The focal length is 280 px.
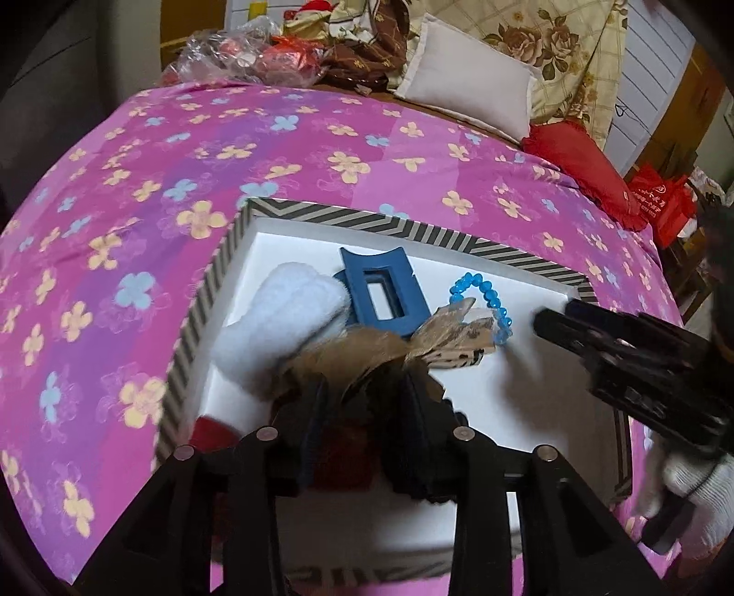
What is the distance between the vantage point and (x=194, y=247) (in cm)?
19.7

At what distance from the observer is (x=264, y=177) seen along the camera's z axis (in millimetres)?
259

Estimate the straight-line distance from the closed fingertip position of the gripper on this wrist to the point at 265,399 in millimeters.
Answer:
64

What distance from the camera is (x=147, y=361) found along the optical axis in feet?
0.477

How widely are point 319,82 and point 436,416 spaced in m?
0.832

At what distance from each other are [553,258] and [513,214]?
78mm

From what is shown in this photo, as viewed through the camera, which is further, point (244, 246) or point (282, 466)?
point (244, 246)

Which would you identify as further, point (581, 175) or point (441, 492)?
point (581, 175)

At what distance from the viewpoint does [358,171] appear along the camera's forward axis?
27.7 cm

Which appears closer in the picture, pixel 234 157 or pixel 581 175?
pixel 234 157

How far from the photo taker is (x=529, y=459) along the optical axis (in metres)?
0.063

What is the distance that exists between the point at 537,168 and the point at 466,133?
15.5 cm

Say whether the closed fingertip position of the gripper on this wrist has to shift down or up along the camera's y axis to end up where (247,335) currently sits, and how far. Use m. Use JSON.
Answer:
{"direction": "up", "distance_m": 0.021}

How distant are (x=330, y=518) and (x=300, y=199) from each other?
0.832ft

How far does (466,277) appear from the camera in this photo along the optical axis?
0.734 feet

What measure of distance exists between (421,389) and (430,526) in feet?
0.352

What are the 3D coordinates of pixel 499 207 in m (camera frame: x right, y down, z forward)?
(0.171, -0.130, 0.321)

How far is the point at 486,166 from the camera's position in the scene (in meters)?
0.344

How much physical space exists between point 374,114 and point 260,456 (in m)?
0.516

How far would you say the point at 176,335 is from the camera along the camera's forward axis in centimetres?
16.0

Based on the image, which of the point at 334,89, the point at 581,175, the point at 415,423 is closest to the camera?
the point at 415,423

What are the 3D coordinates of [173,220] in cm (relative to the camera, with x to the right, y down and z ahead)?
(-17.8, -8.0, 20.6)

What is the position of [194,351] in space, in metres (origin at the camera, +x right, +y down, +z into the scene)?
(-0.097, 0.024, 0.135)

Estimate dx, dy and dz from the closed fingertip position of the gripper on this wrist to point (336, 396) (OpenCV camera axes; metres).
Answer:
(-0.013, 0.003, -0.016)

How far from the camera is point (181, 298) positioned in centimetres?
17.5

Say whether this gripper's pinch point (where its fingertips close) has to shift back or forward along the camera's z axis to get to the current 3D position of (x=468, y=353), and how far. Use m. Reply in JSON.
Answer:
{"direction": "forward", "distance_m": 0.025}

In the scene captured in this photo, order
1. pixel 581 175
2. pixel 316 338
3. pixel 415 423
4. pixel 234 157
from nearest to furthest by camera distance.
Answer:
pixel 415 423
pixel 316 338
pixel 234 157
pixel 581 175
